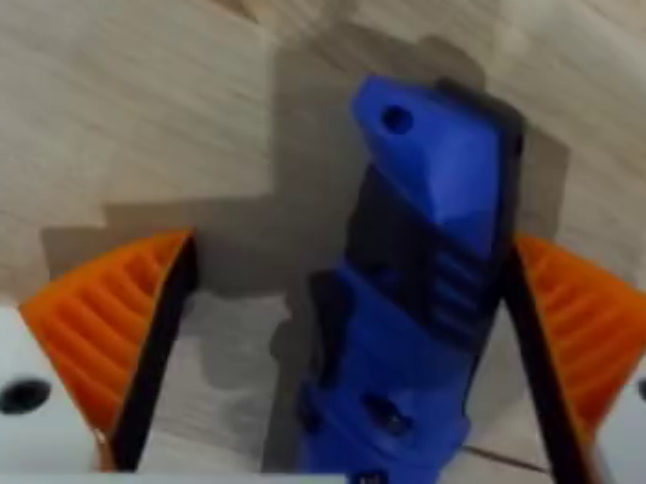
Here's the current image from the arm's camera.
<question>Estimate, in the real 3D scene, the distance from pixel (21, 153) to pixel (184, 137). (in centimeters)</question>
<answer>Estimated: 4.3 cm.</answer>
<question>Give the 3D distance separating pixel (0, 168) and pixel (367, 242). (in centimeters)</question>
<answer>About 10.1 cm, straight-line.</answer>
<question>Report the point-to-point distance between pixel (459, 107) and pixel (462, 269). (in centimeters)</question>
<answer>Estimated: 4.5 cm.</answer>
